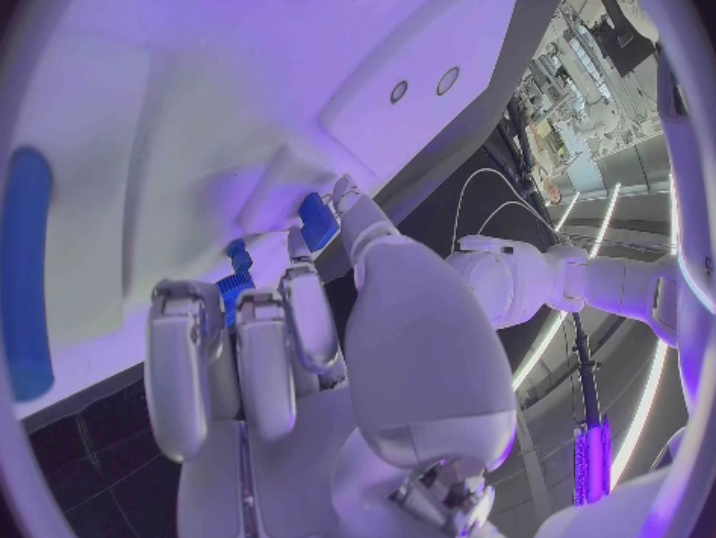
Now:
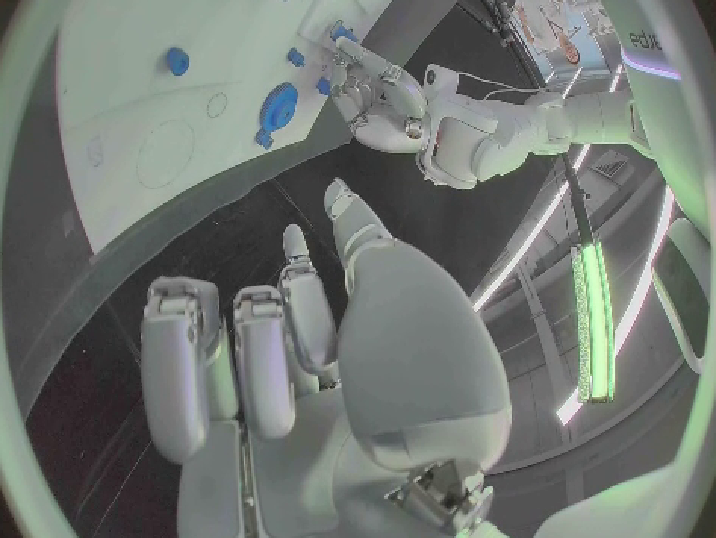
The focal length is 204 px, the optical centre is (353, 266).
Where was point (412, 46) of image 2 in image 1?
[429, 190]
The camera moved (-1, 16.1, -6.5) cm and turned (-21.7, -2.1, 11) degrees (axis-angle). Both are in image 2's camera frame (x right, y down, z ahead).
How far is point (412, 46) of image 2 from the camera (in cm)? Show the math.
Match in image 1: (429, 190)
Lens distortion: too large to triangulate
Depth by eye ≈ 46.8 cm
